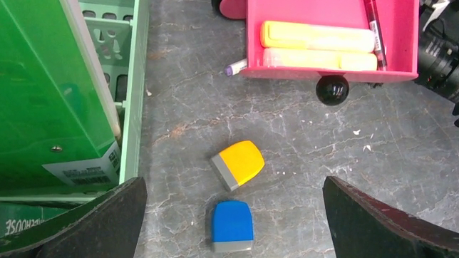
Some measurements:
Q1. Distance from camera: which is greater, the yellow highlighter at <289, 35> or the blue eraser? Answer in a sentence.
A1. Of the yellow highlighter at <289, 35> and the blue eraser, the more remote from the camera is the blue eraser.

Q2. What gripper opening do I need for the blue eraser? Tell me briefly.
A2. Measured across, the blue eraser comes to 42 millimetres.

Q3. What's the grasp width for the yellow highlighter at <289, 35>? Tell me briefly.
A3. For the yellow highlighter at <289, 35>, the width is 23 millimetres.

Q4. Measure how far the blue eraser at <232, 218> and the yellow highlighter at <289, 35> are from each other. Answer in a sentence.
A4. The real-world distance between the blue eraser at <232, 218> and the yellow highlighter at <289, 35> is approximately 189 millimetres.

